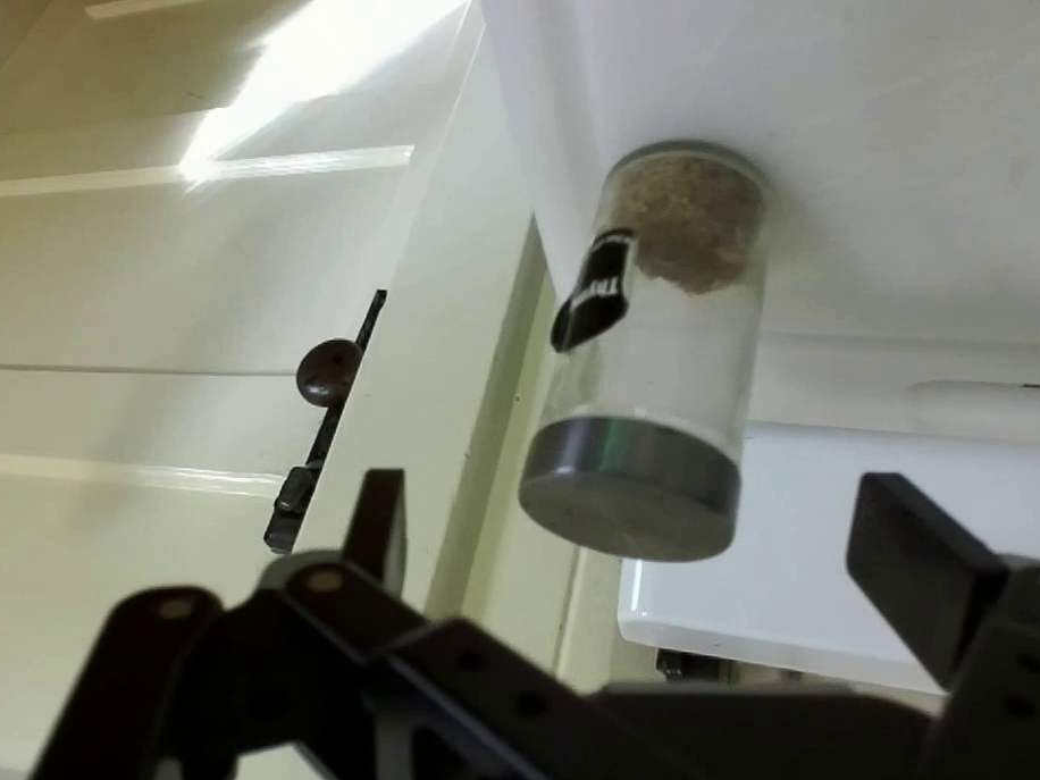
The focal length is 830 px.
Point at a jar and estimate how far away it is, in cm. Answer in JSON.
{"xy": [672, 329], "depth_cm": 17.6}
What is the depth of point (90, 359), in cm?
83.7
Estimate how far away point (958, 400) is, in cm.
26.3
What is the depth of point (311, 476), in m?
0.609
